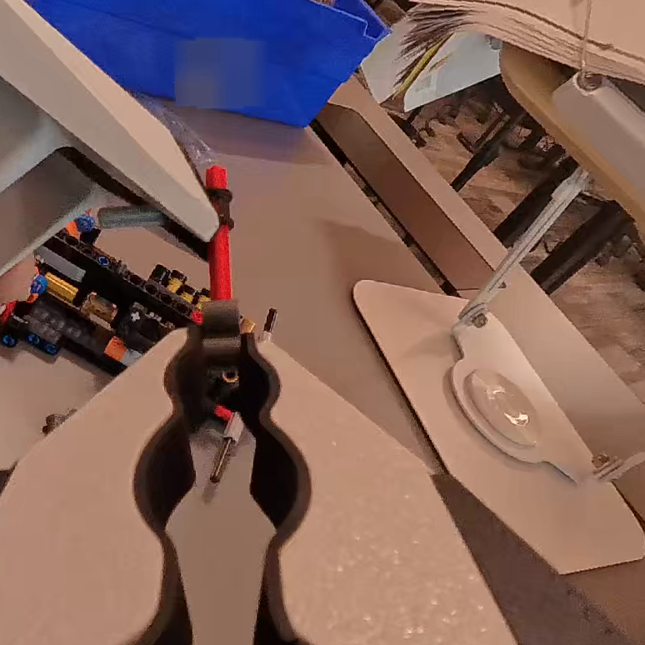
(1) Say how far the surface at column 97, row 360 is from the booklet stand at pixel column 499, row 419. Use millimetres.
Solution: roughly 271 millimetres
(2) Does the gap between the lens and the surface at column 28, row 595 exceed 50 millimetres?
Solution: yep
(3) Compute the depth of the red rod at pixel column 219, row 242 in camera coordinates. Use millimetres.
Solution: About 155 millimetres from the camera.
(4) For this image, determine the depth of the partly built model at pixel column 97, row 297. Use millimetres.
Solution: The partly built model at pixel column 97, row 297 sits about 300 millimetres away.
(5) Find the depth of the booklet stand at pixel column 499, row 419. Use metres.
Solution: Maybe 0.45 metres.
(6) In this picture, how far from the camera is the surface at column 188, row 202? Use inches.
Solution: The surface at column 188, row 202 sits about 6 inches away.
